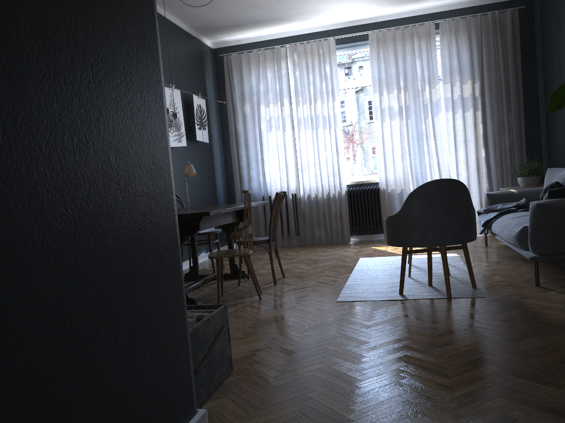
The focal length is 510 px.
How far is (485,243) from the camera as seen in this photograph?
18.6 feet

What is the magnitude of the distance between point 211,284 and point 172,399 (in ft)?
10.4

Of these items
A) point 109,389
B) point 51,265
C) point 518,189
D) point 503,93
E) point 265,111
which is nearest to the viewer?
point 51,265

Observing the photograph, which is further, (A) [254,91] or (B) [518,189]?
(A) [254,91]

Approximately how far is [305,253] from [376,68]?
263 cm

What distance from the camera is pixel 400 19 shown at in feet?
22.6

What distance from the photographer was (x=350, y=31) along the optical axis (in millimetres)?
7042

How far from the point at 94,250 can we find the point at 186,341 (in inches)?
24.0

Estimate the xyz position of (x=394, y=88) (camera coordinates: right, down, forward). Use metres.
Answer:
(1.48, -1.62, 6.80)

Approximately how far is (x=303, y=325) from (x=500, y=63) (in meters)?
4.92

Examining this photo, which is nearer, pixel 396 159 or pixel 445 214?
pixel 445 214

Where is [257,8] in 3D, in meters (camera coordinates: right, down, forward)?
(-0.30, -2.43, 6.16)

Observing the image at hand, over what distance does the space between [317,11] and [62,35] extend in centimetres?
570

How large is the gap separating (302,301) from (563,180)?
105 inches

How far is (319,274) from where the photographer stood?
482 cm

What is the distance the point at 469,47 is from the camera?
654 centimetres

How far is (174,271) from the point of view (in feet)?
5.67

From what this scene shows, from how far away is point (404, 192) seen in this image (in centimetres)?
685

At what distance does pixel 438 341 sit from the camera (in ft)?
8.55

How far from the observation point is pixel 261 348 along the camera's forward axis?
2733 millimetres

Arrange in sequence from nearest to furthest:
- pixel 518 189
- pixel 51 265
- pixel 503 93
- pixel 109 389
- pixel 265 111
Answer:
1. pixel 51 265
2. pixel 109 389
3. pixel 518 189
4. pixel 503 93
5. pixel 265 111

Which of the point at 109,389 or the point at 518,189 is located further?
the point at 518,189

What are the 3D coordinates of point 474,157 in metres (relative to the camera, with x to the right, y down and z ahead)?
(2.46, -0.69, 6.63)
